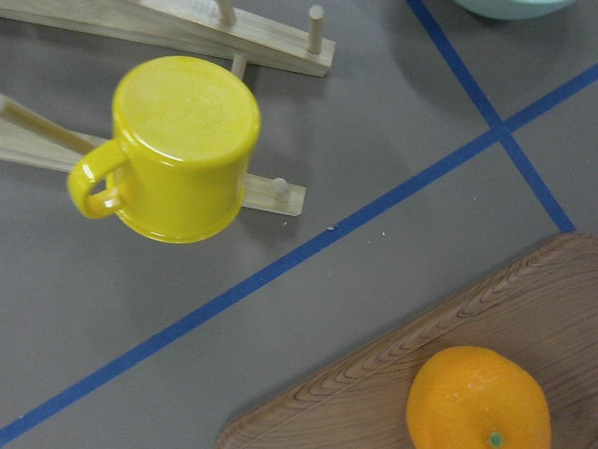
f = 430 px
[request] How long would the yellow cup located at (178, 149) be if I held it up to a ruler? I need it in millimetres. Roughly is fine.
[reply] 96 mm
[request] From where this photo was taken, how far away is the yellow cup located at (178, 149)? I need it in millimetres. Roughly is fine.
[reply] 187 mm
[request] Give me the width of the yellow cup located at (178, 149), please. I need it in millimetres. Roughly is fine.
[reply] 63 mm
